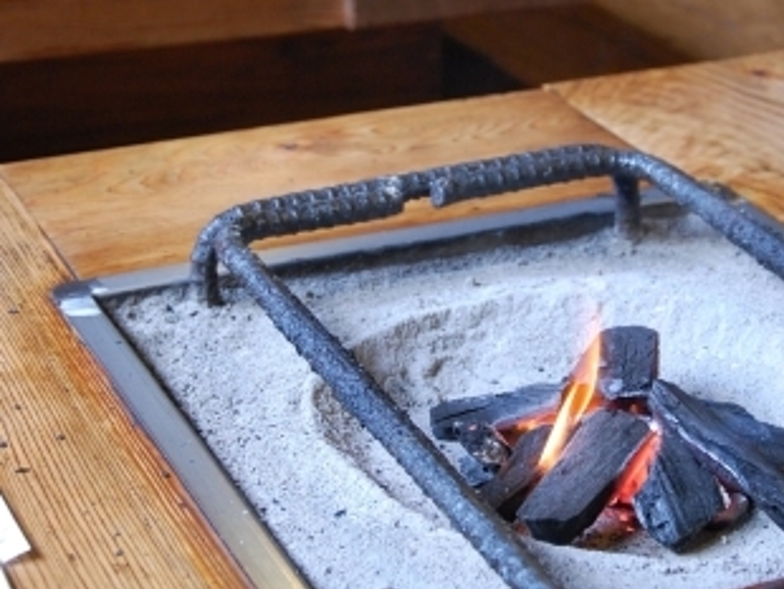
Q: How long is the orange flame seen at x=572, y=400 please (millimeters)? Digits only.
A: 93
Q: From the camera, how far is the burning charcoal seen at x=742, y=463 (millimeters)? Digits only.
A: 1545
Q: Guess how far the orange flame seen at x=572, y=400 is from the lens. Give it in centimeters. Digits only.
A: 164.8
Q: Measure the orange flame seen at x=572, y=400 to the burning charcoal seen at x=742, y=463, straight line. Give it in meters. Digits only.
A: 0.136
